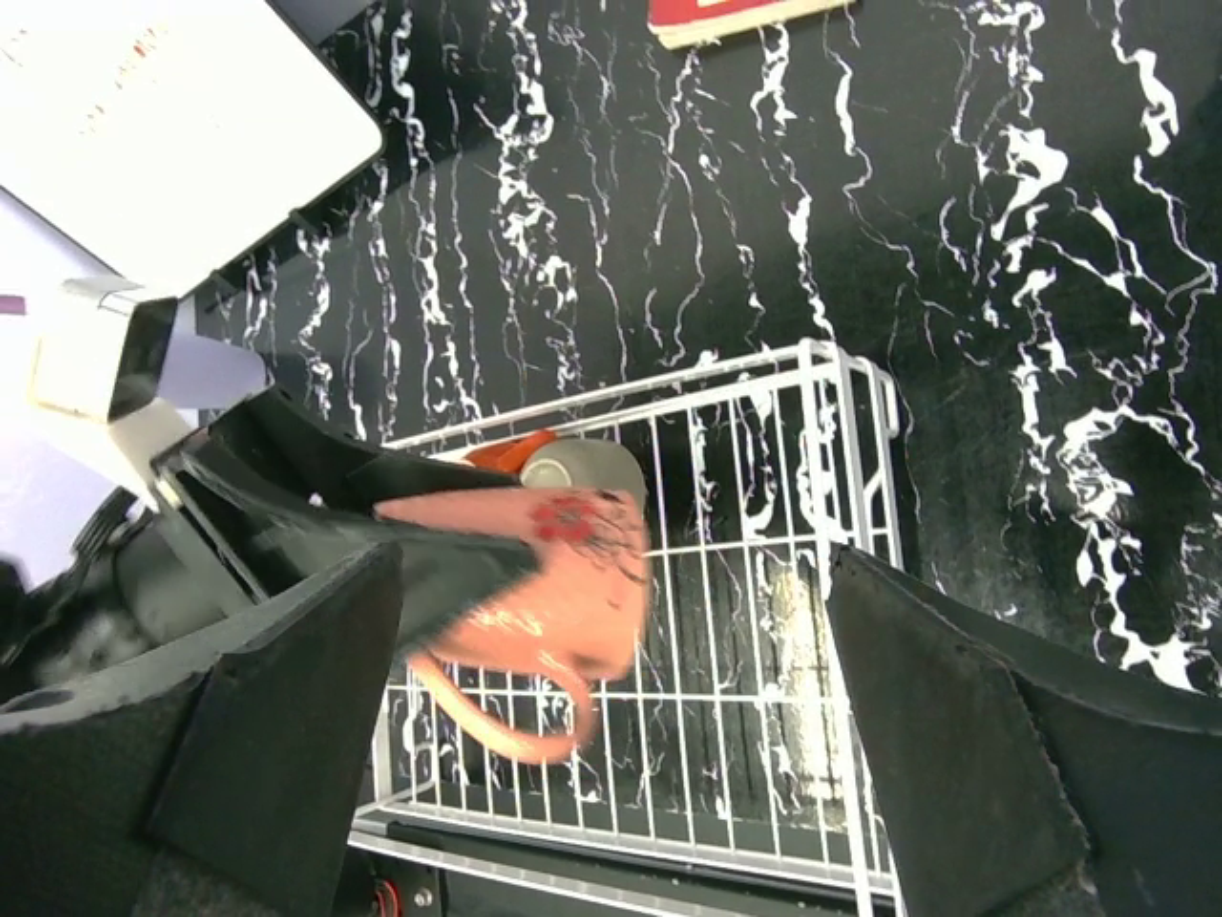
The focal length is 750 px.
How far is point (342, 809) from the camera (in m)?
0.119
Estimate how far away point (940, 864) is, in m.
0.096
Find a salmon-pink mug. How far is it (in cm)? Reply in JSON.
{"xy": [566, 625], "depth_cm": 27.6}
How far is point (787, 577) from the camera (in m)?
0.446
